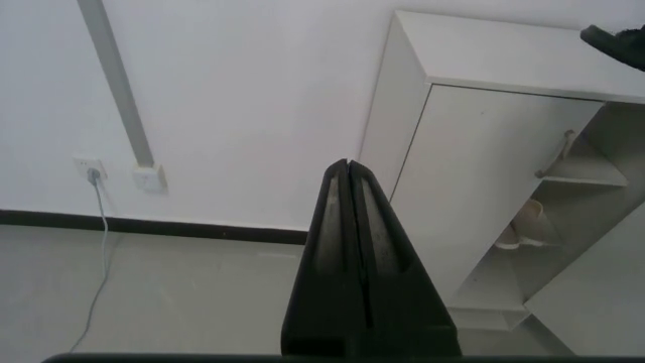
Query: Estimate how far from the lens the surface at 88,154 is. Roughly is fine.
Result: 0.98 m
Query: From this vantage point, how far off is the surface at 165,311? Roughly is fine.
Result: 1.06 m
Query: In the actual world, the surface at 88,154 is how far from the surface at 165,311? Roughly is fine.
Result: 0.54 m
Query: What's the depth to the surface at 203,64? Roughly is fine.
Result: 0.79 m
